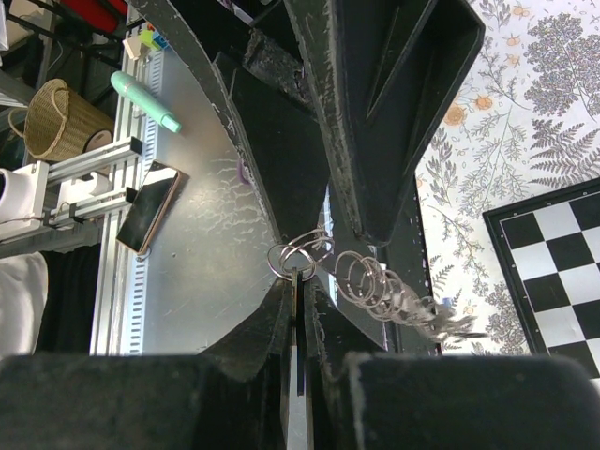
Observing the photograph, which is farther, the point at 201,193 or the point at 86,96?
the point at 86,96

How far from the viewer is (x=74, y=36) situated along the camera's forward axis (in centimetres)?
242.2

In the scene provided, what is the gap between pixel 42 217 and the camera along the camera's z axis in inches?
32.81

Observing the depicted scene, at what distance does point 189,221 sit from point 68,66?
2.392 meters

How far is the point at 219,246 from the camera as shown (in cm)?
64.8

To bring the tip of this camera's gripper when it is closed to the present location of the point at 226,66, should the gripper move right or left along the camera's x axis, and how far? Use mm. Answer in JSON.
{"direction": "left", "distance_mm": 26}

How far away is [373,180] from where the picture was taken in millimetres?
122

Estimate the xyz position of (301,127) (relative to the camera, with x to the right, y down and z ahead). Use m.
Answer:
(0.001, -0.039, 0.164)

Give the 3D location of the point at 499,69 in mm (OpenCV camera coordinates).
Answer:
(261, -204, 530)

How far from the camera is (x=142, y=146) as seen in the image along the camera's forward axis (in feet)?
2.606

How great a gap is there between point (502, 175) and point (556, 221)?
0.085 metres

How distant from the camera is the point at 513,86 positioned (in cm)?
51.7

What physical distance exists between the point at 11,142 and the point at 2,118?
143 mm

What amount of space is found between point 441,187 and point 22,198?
32.32 inches

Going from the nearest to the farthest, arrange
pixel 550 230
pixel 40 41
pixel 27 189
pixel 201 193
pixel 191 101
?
pixel 550 230 → pixel 201 193 → pixel 191 101 → pixel 27 189 → pixel 40 41

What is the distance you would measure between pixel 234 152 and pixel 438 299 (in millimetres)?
402

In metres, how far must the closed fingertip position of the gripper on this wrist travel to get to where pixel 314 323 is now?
0.055

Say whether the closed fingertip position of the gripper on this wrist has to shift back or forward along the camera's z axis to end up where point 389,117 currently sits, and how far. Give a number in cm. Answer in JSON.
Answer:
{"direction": "back", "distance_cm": 2.3}

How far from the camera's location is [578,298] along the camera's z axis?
0.408m

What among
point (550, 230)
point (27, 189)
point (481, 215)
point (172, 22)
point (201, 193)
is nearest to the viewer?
point (172, 22)

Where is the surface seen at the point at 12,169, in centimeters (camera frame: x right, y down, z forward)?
(-161.5, -31.3, 226.3)

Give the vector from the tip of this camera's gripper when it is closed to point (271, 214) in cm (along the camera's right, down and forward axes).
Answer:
(-1.0, -2.4, 0.1)

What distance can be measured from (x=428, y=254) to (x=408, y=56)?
1.330 ft

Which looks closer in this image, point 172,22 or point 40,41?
point 172,22

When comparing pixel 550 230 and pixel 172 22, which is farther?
pixel 550 230

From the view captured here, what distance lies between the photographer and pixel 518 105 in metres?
0.507

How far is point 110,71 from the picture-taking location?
7.456 feet
